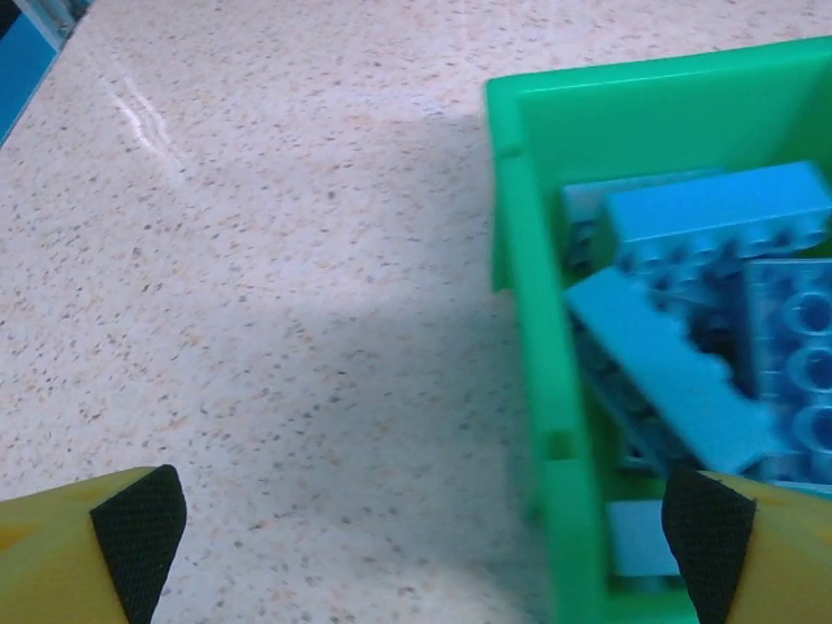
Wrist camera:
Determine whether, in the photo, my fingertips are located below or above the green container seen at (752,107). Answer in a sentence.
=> In the photo, the fingertips are below the green container seen at (752,107).
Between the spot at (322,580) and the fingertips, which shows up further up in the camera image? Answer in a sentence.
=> In the camera image, the fingertips appear further up.
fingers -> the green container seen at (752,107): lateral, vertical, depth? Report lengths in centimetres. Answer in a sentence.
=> To land the fingertips on the green container, translate the gripper 11.0 cm to the right, 5.7 cm up and 11.6 cm forward.
